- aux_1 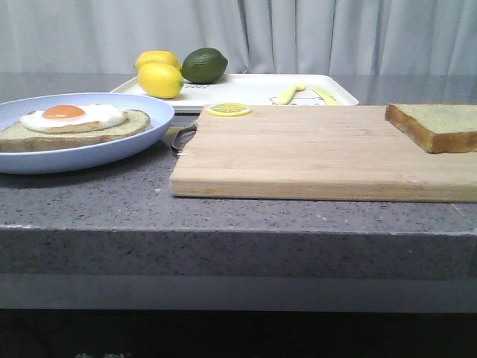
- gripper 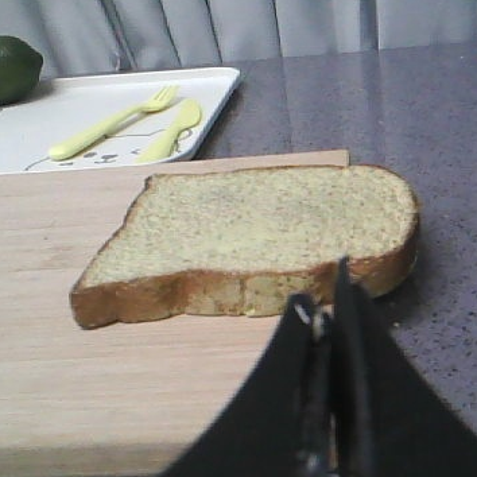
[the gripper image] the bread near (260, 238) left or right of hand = Left.
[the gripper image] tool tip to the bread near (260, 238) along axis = 16.1 cm.
